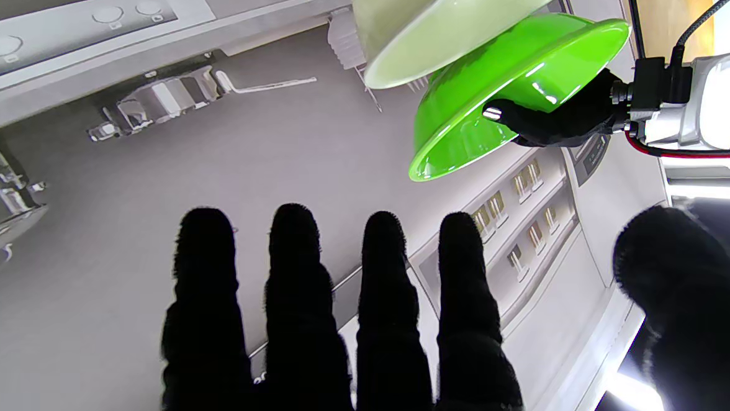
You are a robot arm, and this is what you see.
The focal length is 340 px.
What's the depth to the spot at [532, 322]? The spot at [532, 322] sits about 28.7in away.
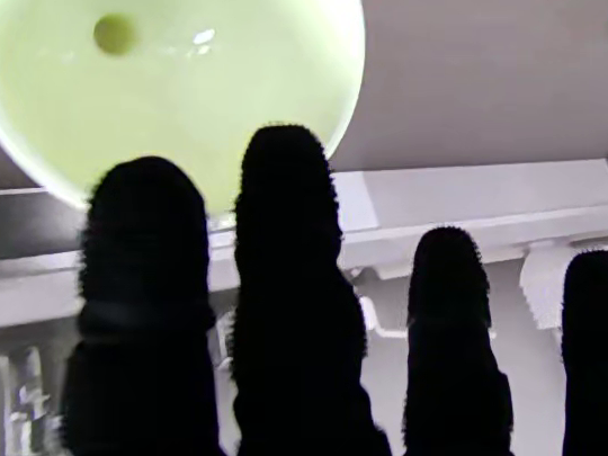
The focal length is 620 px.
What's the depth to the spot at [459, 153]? The spot at [459, 153] sits about 22.1in away.
